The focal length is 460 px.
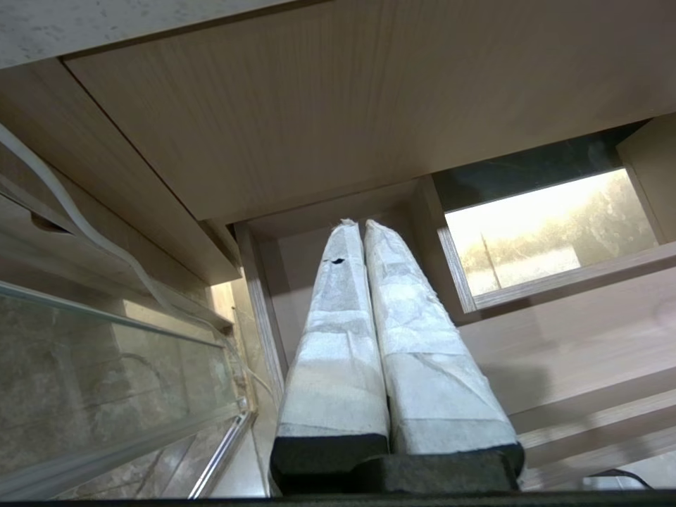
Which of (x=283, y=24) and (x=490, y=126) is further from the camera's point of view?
(x=490, y=126)

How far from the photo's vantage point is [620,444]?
515mm

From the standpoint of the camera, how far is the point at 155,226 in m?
0.454

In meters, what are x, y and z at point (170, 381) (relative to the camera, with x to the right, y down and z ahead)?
(-0.203, 0.153, 0.533)

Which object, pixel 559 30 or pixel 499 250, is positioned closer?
pixel 559 30

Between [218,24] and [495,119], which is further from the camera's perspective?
[495,119]

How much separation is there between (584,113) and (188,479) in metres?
0.799

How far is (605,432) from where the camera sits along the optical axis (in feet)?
1.822

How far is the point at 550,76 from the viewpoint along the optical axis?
0.403 m

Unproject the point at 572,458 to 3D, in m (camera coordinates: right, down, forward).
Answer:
(0.254, 0.223, 0.505)

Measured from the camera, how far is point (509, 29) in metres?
0.322

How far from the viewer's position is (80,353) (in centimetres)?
35.6

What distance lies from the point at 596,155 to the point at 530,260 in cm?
22.2

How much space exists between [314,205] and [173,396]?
291mm

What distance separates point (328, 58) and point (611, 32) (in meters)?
0.229

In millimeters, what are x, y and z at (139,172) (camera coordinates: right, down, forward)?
(-158, -64, 355)

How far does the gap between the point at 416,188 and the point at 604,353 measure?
390mm

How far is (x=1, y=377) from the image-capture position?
26.6cm

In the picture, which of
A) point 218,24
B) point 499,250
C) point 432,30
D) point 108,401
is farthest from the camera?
point 499,250

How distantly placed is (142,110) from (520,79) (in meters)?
0.302

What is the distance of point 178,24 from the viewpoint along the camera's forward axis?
197 millimetres

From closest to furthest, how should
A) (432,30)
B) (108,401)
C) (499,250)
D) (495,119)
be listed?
(432,30)
(108,401)
(495,119)
(499,250)

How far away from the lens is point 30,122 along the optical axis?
0.266 meters
